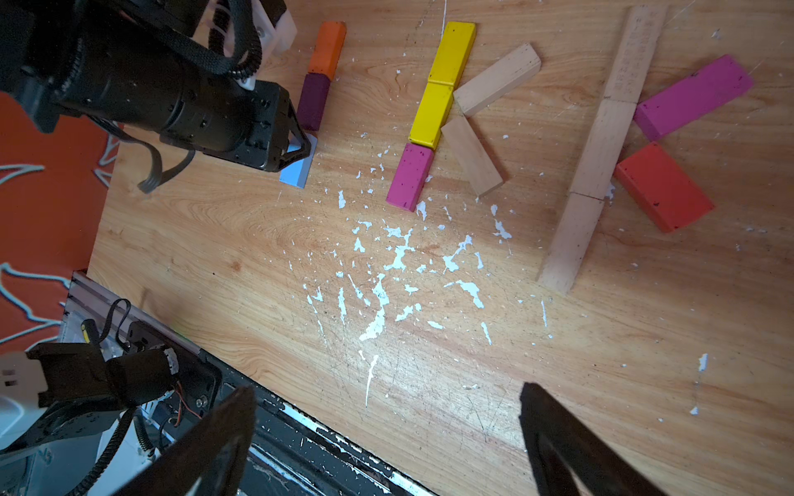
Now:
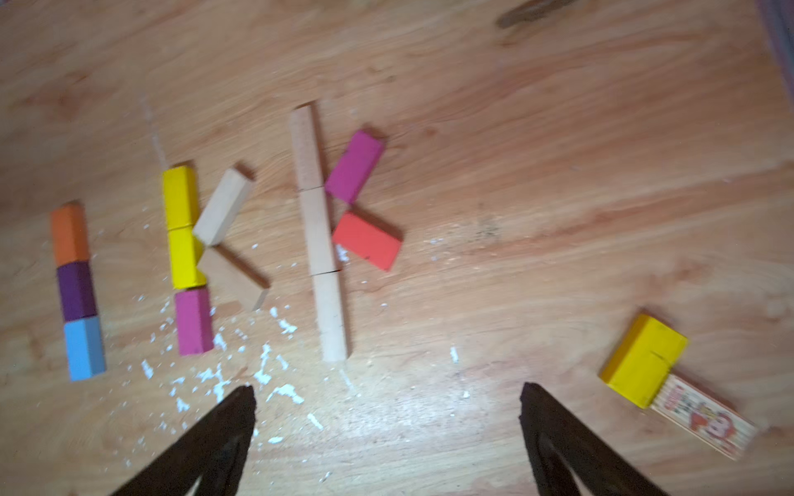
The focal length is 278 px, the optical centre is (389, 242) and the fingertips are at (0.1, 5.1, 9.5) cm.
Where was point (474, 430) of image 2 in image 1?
[682, 451]
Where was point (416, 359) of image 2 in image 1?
[645, 340]
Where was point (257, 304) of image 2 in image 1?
[484, 192]
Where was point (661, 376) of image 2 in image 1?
out of view
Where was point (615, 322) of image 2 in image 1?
out of view
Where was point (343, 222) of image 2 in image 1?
[641, 153]
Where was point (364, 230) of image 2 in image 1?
[669, 172]
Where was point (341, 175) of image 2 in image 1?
[669, 101]
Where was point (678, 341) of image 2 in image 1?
out of view
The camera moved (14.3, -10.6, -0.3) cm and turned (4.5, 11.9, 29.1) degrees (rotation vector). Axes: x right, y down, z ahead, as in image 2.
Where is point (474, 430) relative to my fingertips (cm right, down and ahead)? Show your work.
Same point in image 1: (682, 451)
Lens distortion: small
Corrected for the turn = (682, 451) rotated by (-4.5, -11.9, -29.1) degrees = (644, 308)
Parallax in x = 644 − 474 = 170 px
Pixels from centre = 644 − 389 = 255 px
Depth = (focal length × move right − pixels from centre × move ahead) / parallax = (278 × 14.3 − 255 × (-0.3)) / 170 = (3975.4 − (-76.5)) / 170 = 4051.9 / 170 = 23.8 cm
Right of the camera ≈ 7.3 cm
Down from the camera ≈ 15.0 cm
Offset = (right, down, depth) − fingertips = (7.3, 15.0, 23.8) − (0.1, 5.1, 9.5) = (7.2, 9.9, 14.3) cm
Would the fingertips close on that exact spot? no
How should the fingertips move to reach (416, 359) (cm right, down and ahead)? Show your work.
Same point in image 1: (645, 340)
Lens distortion: small
Corrected for the turn = (645, 340) rotated by (-4.5, -11.9, -29.1) degrees = (575, 241)
Parallax in x = 575 − 416 = 159 px
Pixels from centre = 575 − 389 = 186 px
Depth = (focal length × move right − pixels from centre × move ahead) / parallax = (278 × 14.3 − 186 × (-0.3)) / 159 = (3975.4 − (-55.8)) / 159 = 4031.2 / 159 = 25.4 cm
Right of the camera ≈ 2.5 cm
Down from the camera ≈ 10.0 cm
Offset = (right, down, depth) − fingertips = (2.5, 10.0, 25.4) − (0.1, 5.1, 9.5) = (2.4, 4.9, 15.9) cm
Would the fingertips close on that exact spot? no
